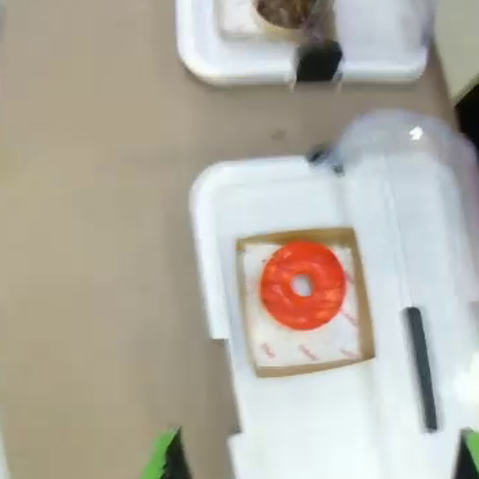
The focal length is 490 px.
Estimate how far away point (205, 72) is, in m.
0.496
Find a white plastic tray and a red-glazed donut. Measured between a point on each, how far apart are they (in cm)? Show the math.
White plastic tray: pixel (221, 61), depth ≈ 51.1 cm
Red-glazed donut: pixel (312, 261), depth ≈ 49.3 cm
Gap in the image plane ≈ 25.8 cm
Depth gap = 51.1 - 49.3 = 1.8 cm
Total distance = sqrt(gap in the image plane^2 + depth gap^2) = sqrt(25.8^2 + 1.8^2) = 25.9 cm
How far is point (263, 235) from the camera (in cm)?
48.7
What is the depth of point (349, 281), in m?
0.523
